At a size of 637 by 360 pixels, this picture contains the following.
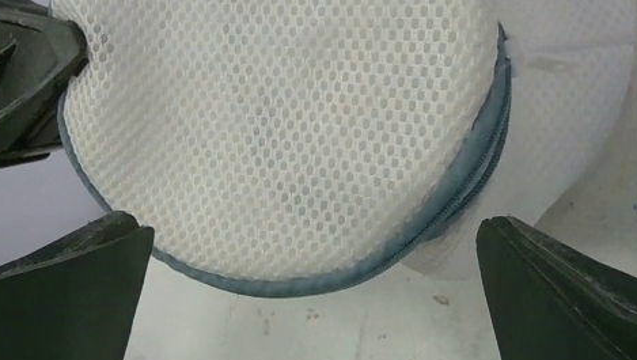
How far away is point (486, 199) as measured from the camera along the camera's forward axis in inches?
7.49

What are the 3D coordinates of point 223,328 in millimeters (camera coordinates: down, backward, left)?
(121, -489, 78)

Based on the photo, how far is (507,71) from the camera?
0.162 meters

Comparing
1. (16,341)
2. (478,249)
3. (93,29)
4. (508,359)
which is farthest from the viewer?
(93,29)

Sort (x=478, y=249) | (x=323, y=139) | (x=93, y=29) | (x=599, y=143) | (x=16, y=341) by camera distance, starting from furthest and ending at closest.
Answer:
(x=599, y=143), (x=93, y=29), (x=323, y=139), (x=478, y=249), (x=16, y=341)

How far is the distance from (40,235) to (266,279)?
0.693 m

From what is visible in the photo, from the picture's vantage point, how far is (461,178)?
0.166 meters

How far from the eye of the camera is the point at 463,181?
0.547 feet

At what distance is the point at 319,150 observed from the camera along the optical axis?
0.593ft

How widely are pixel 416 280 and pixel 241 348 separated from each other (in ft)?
0.643

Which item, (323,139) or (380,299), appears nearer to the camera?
(323,139)

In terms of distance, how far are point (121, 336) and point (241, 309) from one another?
34.4 centimetres

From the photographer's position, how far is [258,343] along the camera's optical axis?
438mm

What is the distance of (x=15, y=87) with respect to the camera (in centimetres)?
22.1

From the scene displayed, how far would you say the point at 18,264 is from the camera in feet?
0.346

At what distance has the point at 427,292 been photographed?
0.309 meters

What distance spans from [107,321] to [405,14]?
0.109m

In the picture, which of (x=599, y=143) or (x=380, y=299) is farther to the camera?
(x=380, y=299)

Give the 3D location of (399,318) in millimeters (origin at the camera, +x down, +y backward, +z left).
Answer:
(74, -322, -44)

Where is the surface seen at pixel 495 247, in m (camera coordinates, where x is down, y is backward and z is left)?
(0.016, -0.137, -0.041)

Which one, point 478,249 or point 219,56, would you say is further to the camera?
point 219,56

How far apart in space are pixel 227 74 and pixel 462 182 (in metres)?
0.082

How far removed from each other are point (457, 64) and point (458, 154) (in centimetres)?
2.5
